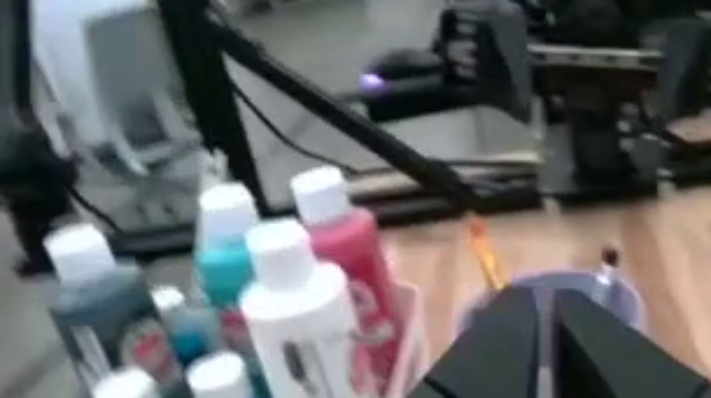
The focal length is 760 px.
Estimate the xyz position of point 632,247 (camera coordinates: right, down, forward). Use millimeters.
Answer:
(227, 40, 597)

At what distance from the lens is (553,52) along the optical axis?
438 millimetres

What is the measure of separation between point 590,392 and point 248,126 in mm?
746

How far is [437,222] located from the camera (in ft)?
2.44

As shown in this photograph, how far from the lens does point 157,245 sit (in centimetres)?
85.9

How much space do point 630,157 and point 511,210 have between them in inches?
4.95

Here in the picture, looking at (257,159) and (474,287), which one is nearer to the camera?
(474,287)

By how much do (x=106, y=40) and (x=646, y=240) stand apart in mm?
3187

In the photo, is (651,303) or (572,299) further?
(651,303)

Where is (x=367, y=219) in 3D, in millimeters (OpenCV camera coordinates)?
(8, 11, 416)

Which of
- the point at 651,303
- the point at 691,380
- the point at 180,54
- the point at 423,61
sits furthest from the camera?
the point at 423,61

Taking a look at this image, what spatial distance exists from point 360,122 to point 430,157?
78 mm

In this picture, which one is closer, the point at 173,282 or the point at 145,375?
the point at 145,375

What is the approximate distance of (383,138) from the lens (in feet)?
2.51

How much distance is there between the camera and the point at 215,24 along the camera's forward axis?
74.6 centimetres

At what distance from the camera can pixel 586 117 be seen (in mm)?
680

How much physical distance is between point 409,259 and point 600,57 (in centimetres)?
30.4

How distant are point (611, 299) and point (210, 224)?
8.52 inches

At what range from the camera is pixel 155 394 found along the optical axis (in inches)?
15.47

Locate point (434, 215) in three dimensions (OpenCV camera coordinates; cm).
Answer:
(8.1, 1.6, 75.5)

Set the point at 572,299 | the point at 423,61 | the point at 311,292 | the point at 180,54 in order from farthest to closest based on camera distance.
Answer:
the point at 423,61
the point at 180,54
the point at 311,292
the point at 572,299

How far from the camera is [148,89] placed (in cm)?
354.2

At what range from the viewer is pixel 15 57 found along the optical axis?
0.82 metres
